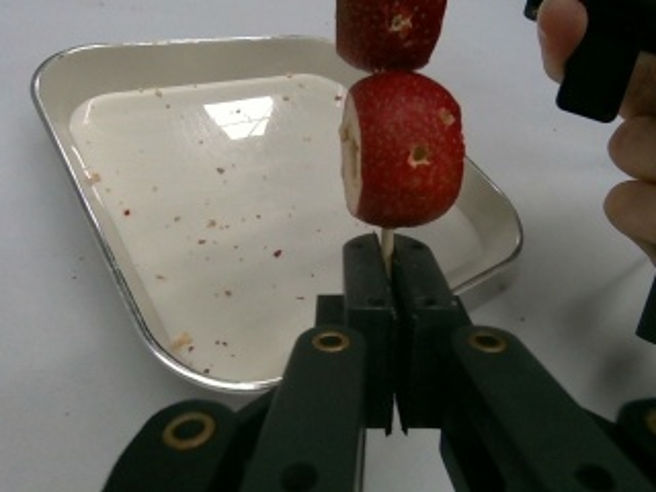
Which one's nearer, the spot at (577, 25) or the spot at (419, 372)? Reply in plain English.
The spot at (419, 372) sits closer.
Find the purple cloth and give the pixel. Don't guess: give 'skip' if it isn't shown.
skip
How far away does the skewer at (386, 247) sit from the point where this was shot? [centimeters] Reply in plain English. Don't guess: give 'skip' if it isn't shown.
The camera is 9.4 cm from the skewer at (386, 247).
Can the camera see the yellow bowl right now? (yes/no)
No
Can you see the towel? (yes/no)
No
